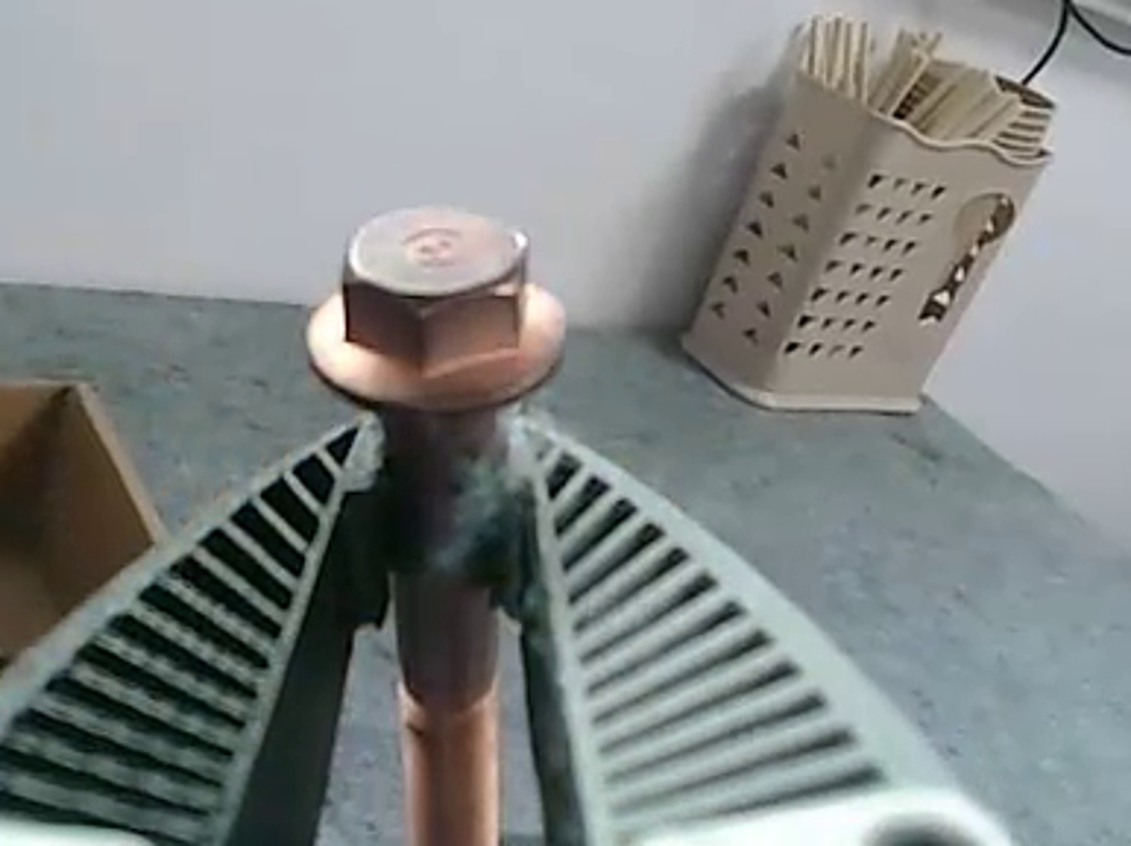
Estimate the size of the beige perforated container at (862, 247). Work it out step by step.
True span ≈ 15.4 cm
Edge pixels: (799, 408), (914, 132)
Span in the image = √((914 - 799)² + (408 - 132)²) = 299 px
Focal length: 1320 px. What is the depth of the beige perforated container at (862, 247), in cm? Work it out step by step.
Depth = focal length × true span / span in the image = 1320 × 15.4 / 299 = 68.0 cm
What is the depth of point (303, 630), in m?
0.11
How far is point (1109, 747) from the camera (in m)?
0.49
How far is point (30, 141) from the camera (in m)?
0.49
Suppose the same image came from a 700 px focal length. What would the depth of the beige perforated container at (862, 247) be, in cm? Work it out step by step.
Depth = focal length × true span / span in the image = 700 × 15.4 / 299 = 36.1 cm
